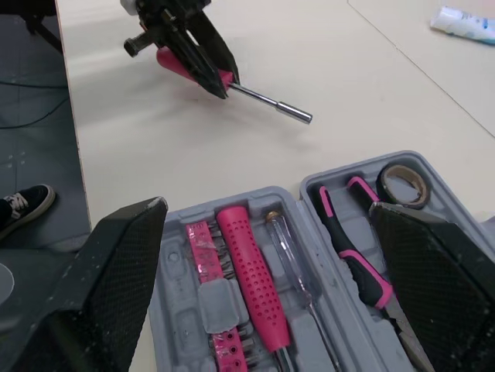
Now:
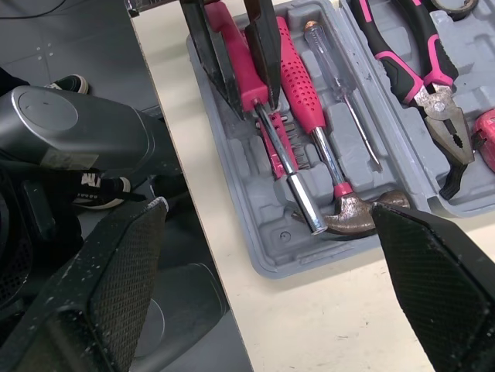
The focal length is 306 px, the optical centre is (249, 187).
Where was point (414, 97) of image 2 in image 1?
[384, 306]
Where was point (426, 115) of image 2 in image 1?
[400, 330]
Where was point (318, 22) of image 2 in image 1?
[279, 212]
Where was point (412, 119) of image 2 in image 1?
[386, 338]
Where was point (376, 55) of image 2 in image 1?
[340, 253]
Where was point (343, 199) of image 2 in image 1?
out of view
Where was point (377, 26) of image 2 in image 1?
[339, 221]
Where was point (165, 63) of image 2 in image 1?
hidden
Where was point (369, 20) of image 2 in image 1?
[330, 215]
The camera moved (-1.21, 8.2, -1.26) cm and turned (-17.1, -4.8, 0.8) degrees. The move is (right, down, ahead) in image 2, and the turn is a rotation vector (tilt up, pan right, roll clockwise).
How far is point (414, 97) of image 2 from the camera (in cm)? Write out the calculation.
In image 1: (384, 306)
Lens distortion: small
With the camera's turn undone = (384, 306) rotated by (17.1, 4.8, -0.8) degrees = (407, 210)
Shift in y = 210 - 97 = 113 px
Pixels from centre = 210 - 187 = 23 px
Depth = (focal length * move down - pixels from centre * move ahead) / shift = (306 * 8.2 - 23 * (-1.26)) / 113 = (2509.2 - (-28.98)) / 113 = 2538.18 / 113 = 22.5 cm
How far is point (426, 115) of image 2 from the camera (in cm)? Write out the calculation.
In image 1: (400, 330)
Lens distortion: small
With the camera's turn undone = (400, 330) rotated by (17.1, 4.8, -0.8) degrees = (420, 231)
Shift in y = 231 - 115 = 116 px
Pixels from centre = 231 - 187 = 44 px
Depth = (focal length * move down - pixels from centre * move ahead) / shift = (306 * 8.2 - 44 * (-1.26)) / 116 = (2509.2 - (-55.44)) / 116 = 2564.64 / 116 = 22.1 cm
